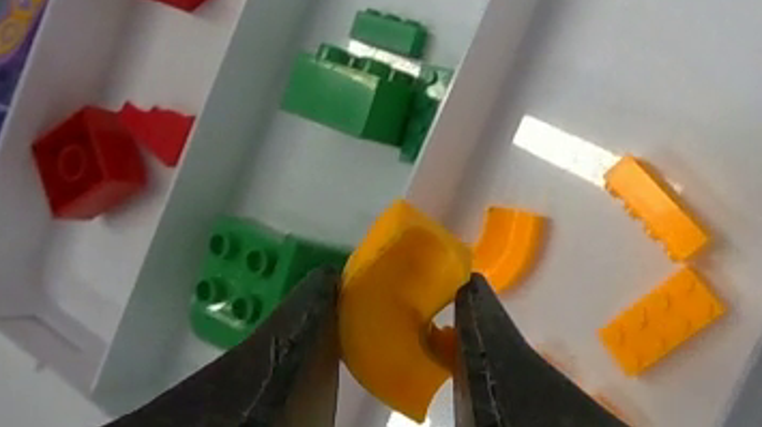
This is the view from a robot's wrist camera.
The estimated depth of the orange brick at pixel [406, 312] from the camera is 14 centimetres.
